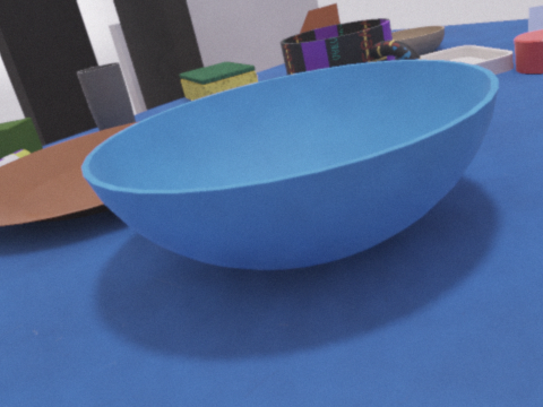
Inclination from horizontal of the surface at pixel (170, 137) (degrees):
68
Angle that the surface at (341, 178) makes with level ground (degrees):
75
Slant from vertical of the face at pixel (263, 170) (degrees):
52
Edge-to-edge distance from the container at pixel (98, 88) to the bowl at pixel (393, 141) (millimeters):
272
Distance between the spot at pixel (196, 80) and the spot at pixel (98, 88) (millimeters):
115
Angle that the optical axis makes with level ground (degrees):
21
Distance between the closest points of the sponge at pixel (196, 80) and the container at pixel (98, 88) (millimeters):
79
